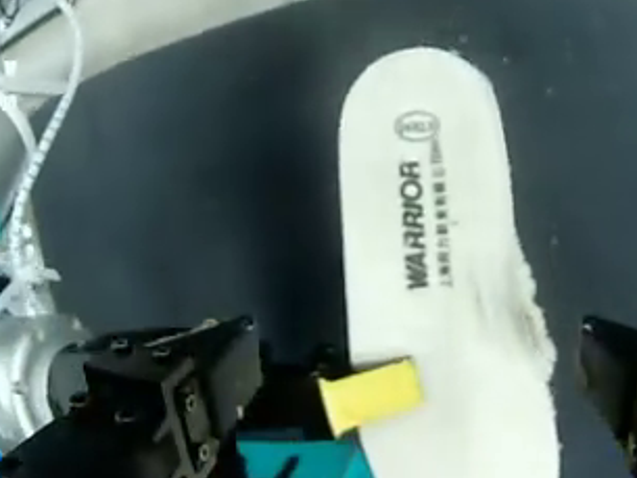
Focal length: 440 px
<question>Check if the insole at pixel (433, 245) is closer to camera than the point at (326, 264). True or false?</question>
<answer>true</answer>
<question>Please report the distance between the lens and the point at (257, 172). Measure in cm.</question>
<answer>38.2 cm</answer>
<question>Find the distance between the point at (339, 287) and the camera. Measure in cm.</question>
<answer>37.8 cm</answer>
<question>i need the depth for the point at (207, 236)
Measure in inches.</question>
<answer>16.3 in</answer>
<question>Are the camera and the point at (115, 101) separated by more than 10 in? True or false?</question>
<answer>true</answer>
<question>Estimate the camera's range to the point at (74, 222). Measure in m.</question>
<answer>0.486 m</answer>
